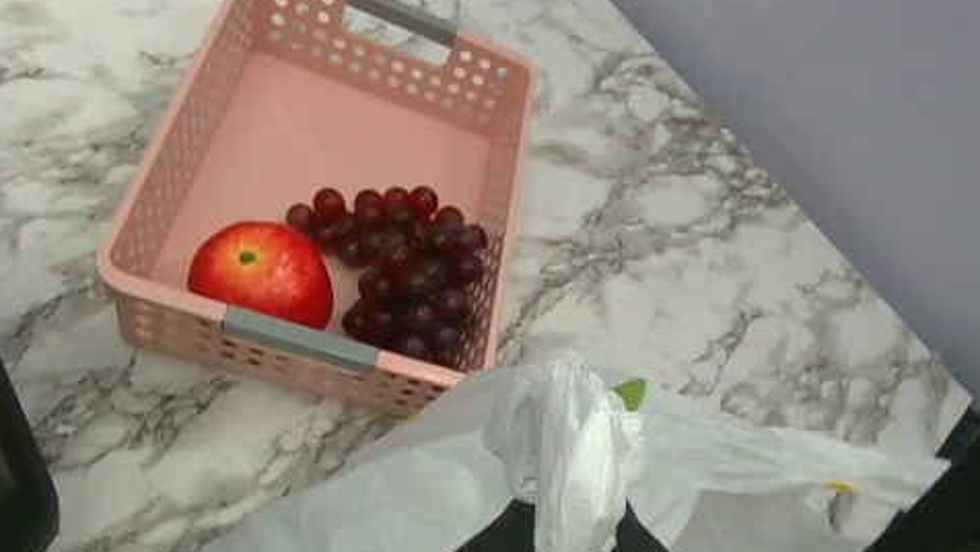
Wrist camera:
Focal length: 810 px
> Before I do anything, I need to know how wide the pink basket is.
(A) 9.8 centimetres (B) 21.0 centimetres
B
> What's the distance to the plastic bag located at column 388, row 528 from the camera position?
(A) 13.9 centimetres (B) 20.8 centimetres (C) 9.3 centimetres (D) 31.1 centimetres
D
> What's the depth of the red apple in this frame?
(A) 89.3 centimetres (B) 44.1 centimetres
B
